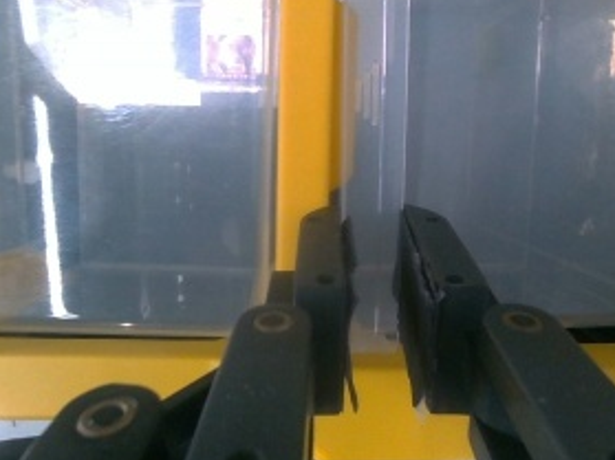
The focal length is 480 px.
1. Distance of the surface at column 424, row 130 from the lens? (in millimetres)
95 mm
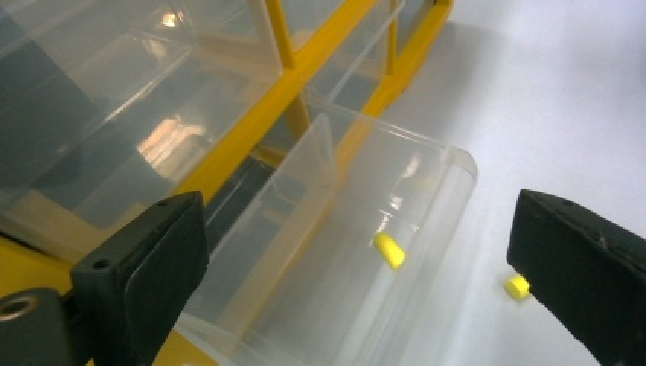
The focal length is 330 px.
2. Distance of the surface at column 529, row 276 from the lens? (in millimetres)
83 mm
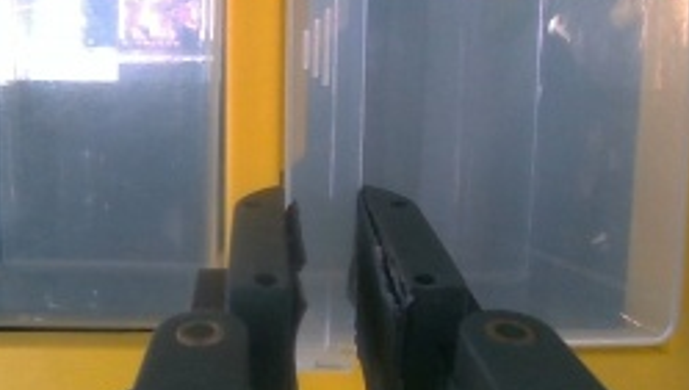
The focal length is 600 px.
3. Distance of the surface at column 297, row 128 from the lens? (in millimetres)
100 mm
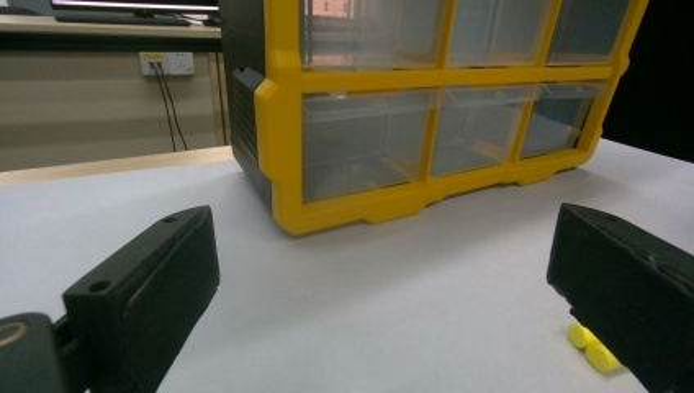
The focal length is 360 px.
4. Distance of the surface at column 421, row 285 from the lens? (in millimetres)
229 mm
